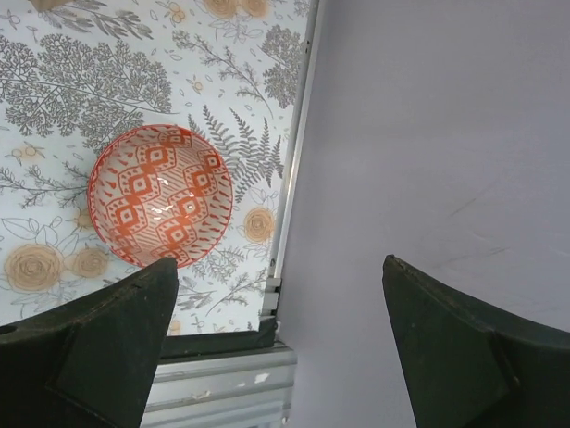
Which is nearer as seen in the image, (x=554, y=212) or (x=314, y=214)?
(x=554, y=212)

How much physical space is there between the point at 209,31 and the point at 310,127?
0.173 m

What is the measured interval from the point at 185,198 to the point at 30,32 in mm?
174

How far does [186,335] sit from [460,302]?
0.338m

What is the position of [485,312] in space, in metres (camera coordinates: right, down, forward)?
(0.048, 0.024, 0.087)

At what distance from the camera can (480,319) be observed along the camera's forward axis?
8.2 centimetres

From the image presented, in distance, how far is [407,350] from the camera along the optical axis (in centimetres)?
11.8

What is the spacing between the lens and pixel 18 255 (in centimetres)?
28.3

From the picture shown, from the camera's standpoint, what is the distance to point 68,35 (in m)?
0.290

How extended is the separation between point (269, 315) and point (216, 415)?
0.127 m

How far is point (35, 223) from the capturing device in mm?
288

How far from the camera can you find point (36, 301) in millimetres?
293

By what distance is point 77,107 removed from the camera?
29.9 centimetres

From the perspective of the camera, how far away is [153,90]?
0.333 m

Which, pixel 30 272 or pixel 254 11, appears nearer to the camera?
pixel 30 272

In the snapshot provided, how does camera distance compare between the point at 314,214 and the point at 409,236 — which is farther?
the point at 314,214

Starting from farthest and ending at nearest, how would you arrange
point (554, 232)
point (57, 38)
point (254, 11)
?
point (254, 11), point (57, 38), point (554, 232)

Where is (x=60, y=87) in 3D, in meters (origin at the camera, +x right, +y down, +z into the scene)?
(-0.181, -0.102, 0.290)

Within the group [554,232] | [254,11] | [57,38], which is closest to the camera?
[554,232]

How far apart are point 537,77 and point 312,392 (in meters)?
0.393

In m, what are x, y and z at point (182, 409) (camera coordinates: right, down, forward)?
(-0.108, 0.207, 0.380)

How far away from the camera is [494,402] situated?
0.228 feet

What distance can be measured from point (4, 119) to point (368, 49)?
1.188ft
